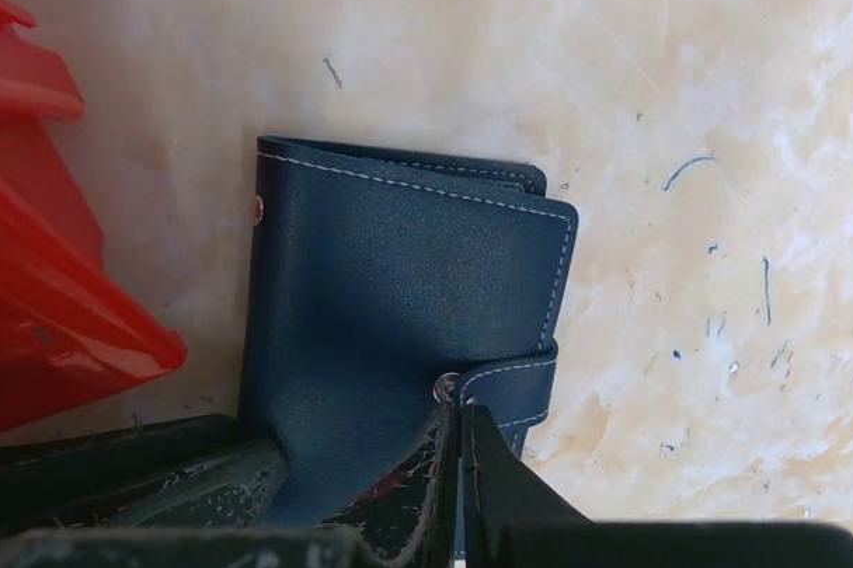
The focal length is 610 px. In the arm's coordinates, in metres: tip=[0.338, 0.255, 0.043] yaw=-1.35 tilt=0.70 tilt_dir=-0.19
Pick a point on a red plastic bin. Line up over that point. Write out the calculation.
Red plastic bin: at (18, 337)
Spot straight below the gripper: (447, 395)
Gap right in the image ≈ -0.081 m
Gap up in the image ≈ 0.031 m
Image right, in the arm's axes = (cos(yaw), sin(yaw)) = (cos(-1.35), sin(-1.35)) = (0.219, -0.976)
Image up, in the arm's axes = (-sin(yaw), cos(yaw)) = (0.976, 0.219)
Move = gap right × image right + gap up × image up = -0.081 × (0.219, -0.976) + 0.031 × (0.976, 0.219) = (0.013, 0.086) m
Goal = tip + move = (0.338, 0.255) + (0.013, 0.086) = (0.351, 0.341) m
Length of the move = √(0.013² + 0.086²) = 0.087 m
Lined up before the move (within 0.02 m)? 0.087 ≥ 0.02, so no
